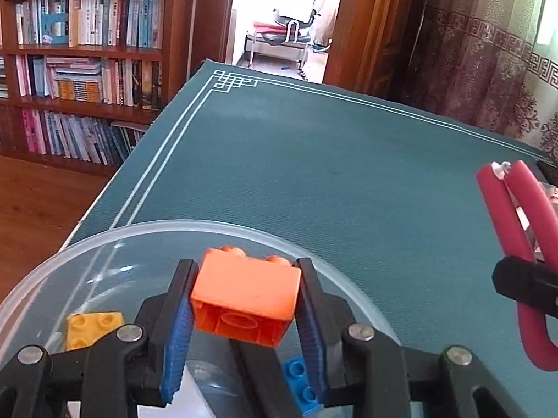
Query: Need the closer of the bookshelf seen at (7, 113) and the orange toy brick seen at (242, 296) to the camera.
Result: the orange toy brick
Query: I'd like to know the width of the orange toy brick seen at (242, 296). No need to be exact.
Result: 31 millimeters
